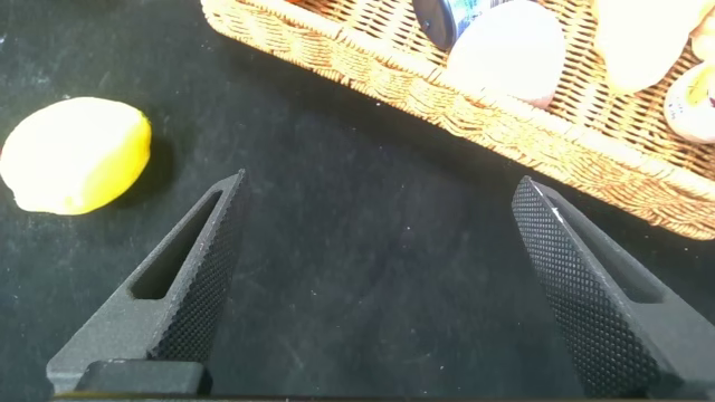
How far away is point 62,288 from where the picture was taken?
0.837 feet

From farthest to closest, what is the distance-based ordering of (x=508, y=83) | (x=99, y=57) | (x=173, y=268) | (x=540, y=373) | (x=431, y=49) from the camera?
(x=99, y=57)
(x=431, y=49)
(x=540, y=373)
(x=508, y=83)
(x=173, y=268)

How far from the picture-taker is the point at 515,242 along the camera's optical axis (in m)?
0.240

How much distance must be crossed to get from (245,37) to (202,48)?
3.7cm

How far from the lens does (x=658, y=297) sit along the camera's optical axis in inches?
3.15

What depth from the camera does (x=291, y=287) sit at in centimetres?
24.5

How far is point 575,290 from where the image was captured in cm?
9.2

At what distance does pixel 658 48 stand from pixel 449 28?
0.120 meters

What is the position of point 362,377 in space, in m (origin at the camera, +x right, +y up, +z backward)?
(0.005, -0.112, -0.234)

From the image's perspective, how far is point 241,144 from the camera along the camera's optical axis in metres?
0.261

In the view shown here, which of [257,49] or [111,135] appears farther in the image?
[257,49]

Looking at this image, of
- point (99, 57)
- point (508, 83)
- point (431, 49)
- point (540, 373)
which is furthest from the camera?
point (99, 57)

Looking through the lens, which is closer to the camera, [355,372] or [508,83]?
[508,83]

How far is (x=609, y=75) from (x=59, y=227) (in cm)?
38.7

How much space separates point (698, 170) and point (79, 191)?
39.2 cm

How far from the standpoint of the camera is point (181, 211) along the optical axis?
25.7 cm

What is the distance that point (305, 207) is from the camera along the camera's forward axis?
25.2cm

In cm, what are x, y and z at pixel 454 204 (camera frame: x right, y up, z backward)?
(6.7, 0.0, -24.6)

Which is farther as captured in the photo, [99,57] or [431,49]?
[99,57]

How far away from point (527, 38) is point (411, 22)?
0.089 meters

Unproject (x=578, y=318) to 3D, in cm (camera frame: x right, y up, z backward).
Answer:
(5.6, -2.9, -9.1)

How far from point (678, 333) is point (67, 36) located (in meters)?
0.391

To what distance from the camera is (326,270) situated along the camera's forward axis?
0.245 metres
